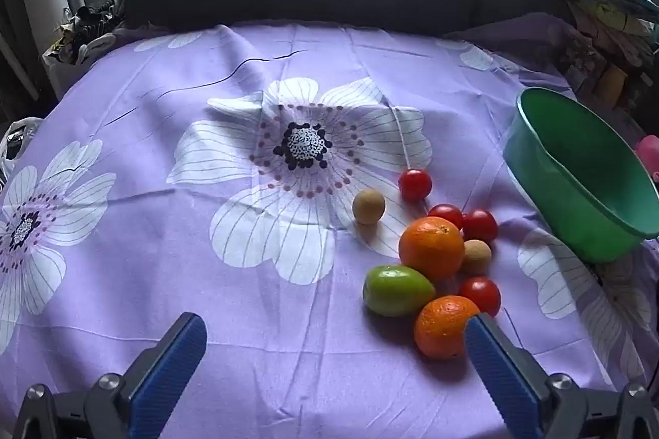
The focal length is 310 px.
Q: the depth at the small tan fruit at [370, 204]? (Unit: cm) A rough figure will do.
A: Approx. 23 cm
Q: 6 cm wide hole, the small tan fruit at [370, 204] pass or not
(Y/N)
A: Y
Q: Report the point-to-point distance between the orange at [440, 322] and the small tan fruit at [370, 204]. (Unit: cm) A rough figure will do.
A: Approx. 10 cm
